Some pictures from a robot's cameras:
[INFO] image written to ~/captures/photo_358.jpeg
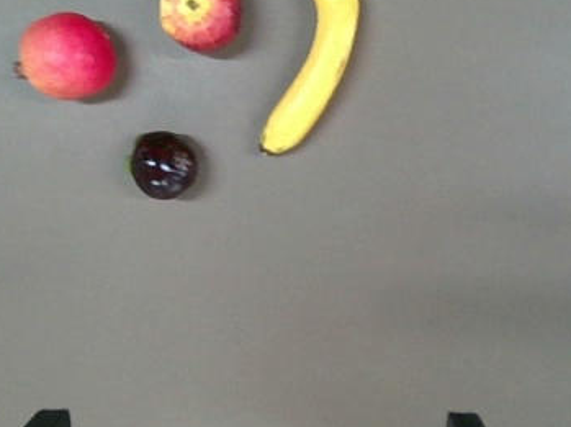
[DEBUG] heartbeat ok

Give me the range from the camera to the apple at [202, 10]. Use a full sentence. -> From the lens, the apple at [202, 10] is about 51.9 cm away.
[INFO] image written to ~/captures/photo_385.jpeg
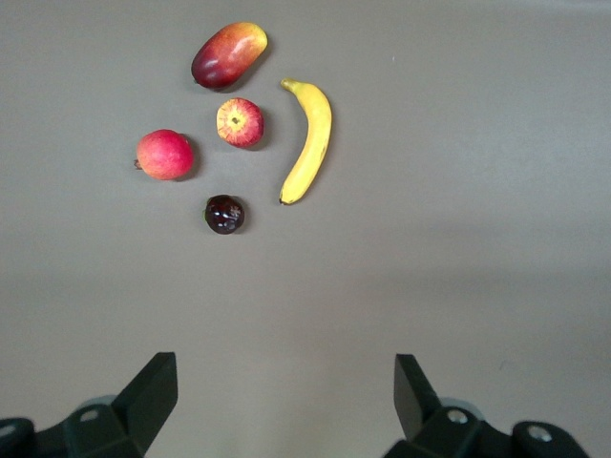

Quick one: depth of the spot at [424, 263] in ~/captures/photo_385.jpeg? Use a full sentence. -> The distance from the camera to the spot at [424, 263] in ~/captures/photo_385.jpeg is 60.1 cm.
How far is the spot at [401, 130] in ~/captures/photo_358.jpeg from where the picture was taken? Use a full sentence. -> From the look of it, the spot at [401, 130] in ~/captures/photo_358.jpeg is 58.2 cm from the camera.
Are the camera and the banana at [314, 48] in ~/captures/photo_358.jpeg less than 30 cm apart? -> no
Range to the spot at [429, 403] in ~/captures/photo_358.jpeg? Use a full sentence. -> The scene depth at the spot at [429, 403] in ~/captures/photo_358.jpeg is 61.6 cm.
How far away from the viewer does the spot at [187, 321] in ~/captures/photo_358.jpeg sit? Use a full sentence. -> Relative to the camera, the spot at [187, 321] in ~/captures/photo_358.jpeg sits at a depth of 62.5 cm.
